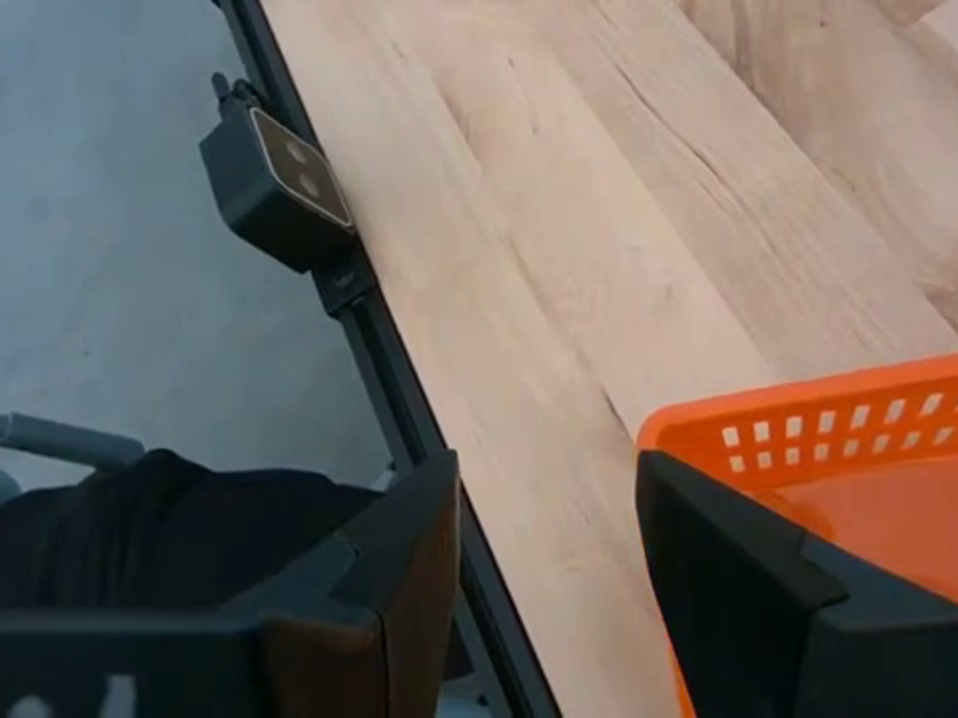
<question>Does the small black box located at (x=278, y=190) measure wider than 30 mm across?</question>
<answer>yes</answer>
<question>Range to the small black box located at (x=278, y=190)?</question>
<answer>Maybe 22.0 cm.</answer>
